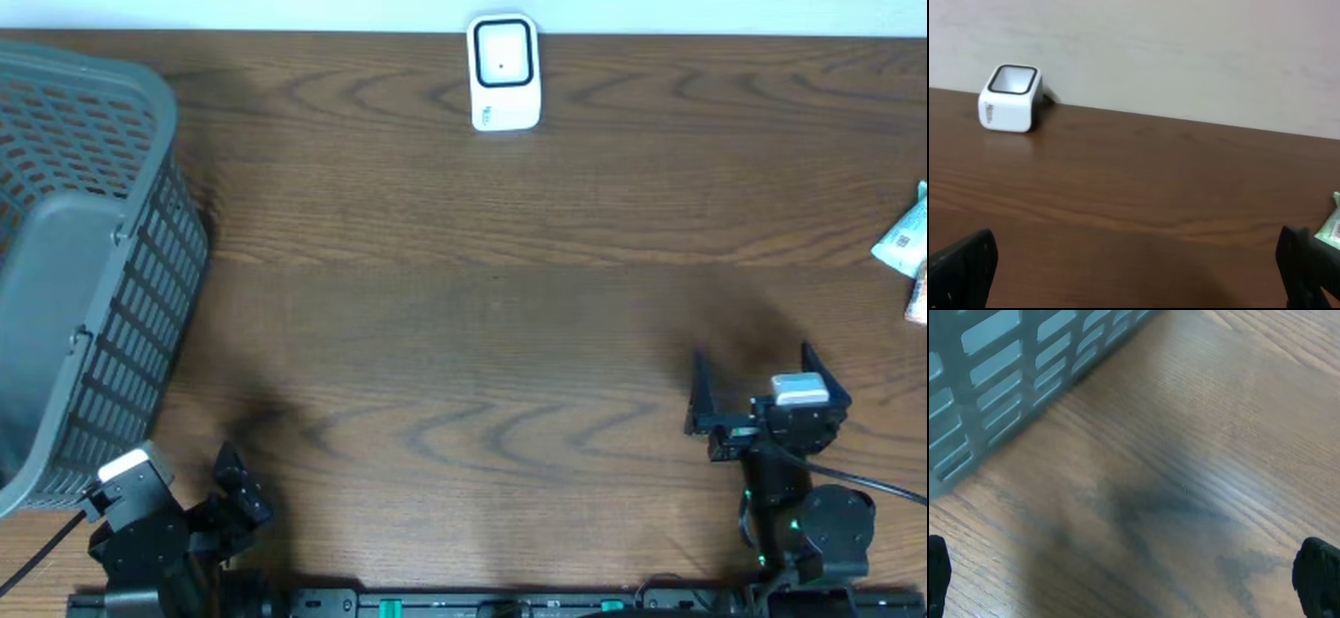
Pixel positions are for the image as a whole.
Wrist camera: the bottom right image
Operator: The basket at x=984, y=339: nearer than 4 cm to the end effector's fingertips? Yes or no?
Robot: No
